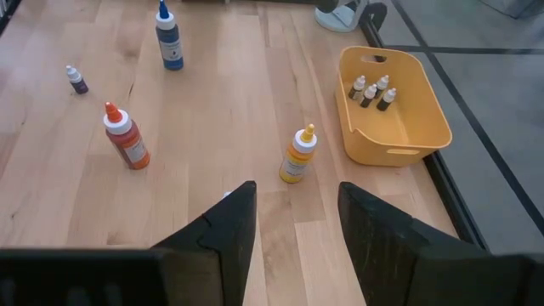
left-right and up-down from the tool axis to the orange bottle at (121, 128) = left 18.2 cm, then down 3.1 cm
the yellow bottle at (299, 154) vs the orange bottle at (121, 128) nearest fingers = the yellow bottle
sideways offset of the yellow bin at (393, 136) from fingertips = right 20.1 cm
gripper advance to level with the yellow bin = 36.1 cm
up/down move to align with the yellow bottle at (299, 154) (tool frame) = down 6.9 cm
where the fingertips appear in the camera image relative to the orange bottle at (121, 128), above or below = below
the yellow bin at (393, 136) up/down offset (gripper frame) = down 8.9 cm
